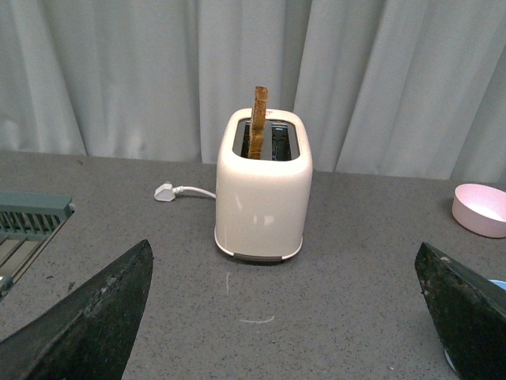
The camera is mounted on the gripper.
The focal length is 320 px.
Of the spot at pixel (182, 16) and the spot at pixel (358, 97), the spot at pixel (358, 97) is lower.
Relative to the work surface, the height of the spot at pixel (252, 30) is 0.282 metres.
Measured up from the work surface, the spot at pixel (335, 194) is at 0.000 metres.
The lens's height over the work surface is 0.353 metres.
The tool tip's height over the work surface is 0.281 metres.
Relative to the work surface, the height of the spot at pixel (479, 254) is 0.000 metres.
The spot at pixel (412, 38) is 0.287 metres above the work surface.
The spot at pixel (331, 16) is 0.312 metres above the work surface.
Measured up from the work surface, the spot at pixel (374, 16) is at 0.315 metres.
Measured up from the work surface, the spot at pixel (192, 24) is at 0.284 metres.
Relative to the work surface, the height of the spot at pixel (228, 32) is 0.276 metres.
